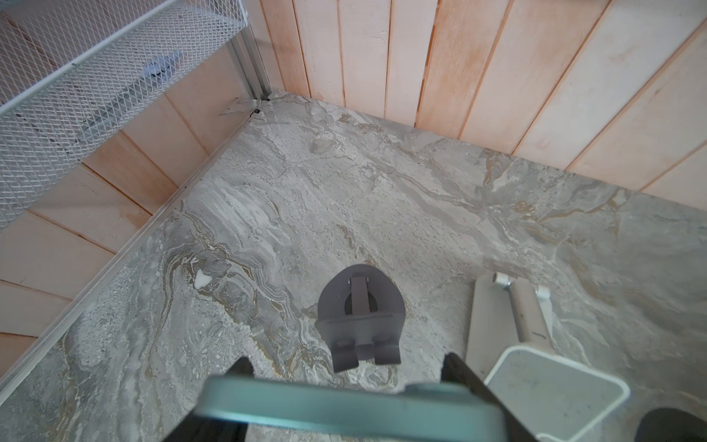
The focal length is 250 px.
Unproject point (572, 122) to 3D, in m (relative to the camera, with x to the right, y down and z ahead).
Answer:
(0.254, -0.111, 0.278)

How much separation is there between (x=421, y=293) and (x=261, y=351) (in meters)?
0.167

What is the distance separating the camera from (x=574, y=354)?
0.714 ft

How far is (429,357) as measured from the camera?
22.6 centimetres

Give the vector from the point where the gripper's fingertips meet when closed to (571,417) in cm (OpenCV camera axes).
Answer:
(14.6, 6.3, 6.5)

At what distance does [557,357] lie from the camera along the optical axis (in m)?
0.147

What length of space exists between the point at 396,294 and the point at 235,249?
19.1 centimetres

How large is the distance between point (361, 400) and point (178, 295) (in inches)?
11.56

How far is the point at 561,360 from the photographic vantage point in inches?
5.75

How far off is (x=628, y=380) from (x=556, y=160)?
229 millimetres

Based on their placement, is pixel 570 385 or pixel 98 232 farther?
pixel 98 232

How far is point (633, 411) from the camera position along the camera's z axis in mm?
197

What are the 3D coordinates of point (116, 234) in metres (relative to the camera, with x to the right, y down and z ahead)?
(-0.324, 0.008, 0.350)

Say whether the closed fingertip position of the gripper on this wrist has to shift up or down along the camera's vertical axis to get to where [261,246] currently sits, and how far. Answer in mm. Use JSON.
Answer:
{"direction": "up", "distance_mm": 30}

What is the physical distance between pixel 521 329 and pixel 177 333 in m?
0.316

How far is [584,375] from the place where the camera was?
144 mm

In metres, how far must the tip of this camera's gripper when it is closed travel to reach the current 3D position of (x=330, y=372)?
0.152

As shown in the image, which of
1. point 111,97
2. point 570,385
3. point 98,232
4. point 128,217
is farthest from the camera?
point 128,217

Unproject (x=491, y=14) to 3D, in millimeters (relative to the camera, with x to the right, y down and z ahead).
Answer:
(144, -198, 245)

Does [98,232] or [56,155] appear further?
[98,232]

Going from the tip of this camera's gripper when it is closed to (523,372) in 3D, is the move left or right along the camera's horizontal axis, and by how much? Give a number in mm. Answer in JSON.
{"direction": "right", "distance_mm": 114}

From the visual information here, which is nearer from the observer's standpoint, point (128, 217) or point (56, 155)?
point (56, 155)

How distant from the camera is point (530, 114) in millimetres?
292

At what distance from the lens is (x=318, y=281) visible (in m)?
0.267

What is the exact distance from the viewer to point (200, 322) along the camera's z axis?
25.8 cm

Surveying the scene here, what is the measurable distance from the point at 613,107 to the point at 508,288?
0.688 ft

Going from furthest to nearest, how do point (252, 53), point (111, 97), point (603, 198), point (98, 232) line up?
point (252, 53), point (98, 232), point (603, 198), point (111, 97)
